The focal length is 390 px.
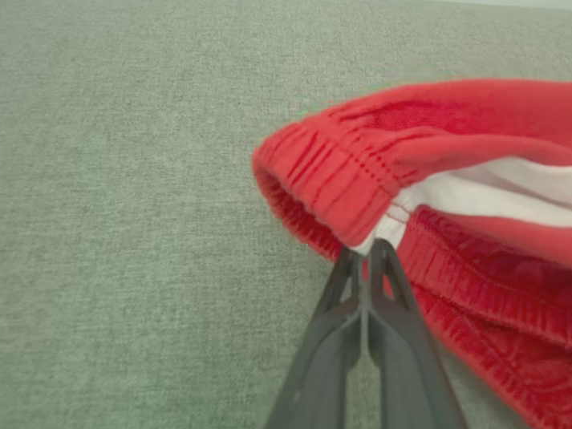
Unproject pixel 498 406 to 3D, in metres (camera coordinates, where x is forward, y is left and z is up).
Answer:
(0.109, -0.067, -0.062)

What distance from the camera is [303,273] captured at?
0.14m

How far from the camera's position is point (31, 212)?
16.0cm

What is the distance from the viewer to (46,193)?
0.541 feet

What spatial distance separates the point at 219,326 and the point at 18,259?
2.94 inches

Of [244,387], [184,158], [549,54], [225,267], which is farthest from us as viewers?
[549,54]

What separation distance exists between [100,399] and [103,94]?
0.457 feet

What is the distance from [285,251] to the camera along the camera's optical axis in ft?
0.47

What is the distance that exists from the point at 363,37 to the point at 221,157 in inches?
5.03

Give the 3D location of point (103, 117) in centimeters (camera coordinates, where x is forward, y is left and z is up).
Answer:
(19.1, 7.9, 4.2)

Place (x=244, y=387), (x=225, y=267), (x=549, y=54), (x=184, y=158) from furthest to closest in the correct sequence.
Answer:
1. (x=549, y=54)
2. (x=184, y=158)
3. (x=225, y=267)
4. (x=244, y=387)

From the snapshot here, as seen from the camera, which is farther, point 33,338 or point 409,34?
point 409,34

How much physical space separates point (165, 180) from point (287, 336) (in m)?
0.08

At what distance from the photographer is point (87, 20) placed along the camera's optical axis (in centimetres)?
24.7

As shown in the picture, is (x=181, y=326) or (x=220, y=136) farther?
(x=220, y=136)

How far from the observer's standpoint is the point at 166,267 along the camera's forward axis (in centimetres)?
14.3

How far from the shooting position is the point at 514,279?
111 mm

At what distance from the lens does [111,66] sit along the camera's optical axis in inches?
8.45

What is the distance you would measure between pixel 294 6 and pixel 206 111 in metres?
0.12

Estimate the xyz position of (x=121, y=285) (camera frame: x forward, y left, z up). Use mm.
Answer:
(140, 54, -24)

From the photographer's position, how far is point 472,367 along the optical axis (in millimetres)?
109

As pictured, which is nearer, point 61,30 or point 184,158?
point 184,158

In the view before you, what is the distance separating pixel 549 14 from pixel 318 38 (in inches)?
7.67
